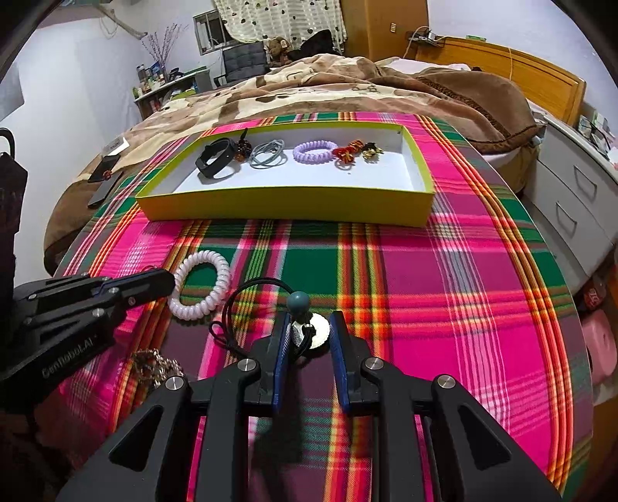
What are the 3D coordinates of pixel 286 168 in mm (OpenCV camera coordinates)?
(-22, -98, 245)

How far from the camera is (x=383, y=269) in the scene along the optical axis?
0.15 meters

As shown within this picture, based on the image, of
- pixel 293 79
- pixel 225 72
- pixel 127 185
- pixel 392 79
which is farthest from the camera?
pixel 225 72

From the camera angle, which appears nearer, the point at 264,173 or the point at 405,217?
the point at 405,217

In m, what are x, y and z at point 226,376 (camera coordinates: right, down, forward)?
(-0.028, 0.040, 0.070)

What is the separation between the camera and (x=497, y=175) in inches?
8.43

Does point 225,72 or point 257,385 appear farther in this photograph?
point 225,72

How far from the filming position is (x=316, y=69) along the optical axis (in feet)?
3.29

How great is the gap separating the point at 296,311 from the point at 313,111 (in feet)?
2.07

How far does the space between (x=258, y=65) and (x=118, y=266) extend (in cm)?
252.8

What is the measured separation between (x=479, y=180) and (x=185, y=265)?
12.15 inches

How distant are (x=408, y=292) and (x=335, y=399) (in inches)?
3.05

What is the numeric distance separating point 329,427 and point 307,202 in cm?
14.6

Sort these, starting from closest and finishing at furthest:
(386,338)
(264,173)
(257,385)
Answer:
(257,385), (386,338), (264,173)

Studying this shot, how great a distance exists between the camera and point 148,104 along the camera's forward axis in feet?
5.50

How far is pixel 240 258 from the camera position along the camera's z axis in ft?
0.56

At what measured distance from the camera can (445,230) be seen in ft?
0.55

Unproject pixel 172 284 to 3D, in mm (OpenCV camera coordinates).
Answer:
(-88, 16, 137)

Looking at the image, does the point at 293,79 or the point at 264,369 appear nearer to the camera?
the point at 264,369

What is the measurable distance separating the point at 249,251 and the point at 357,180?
0.12 meters

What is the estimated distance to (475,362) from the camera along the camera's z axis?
101 millimetres

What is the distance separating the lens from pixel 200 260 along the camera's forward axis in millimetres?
170

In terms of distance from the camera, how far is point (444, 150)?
0.26 metres
